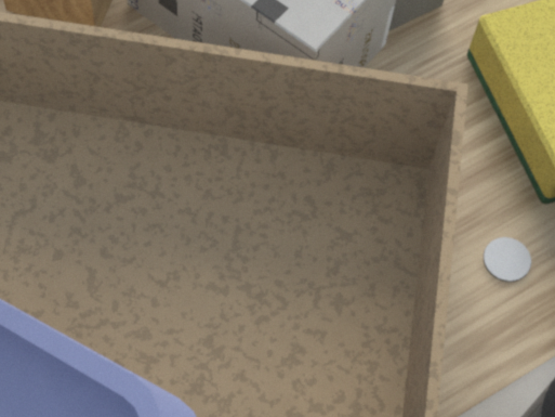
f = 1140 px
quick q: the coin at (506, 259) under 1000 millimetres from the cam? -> yes
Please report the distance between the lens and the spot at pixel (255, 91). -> 531 millimetres
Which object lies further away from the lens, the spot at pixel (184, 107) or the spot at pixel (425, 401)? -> the spot at pixel (184, 107)
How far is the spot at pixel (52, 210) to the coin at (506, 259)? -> 220 millimetres
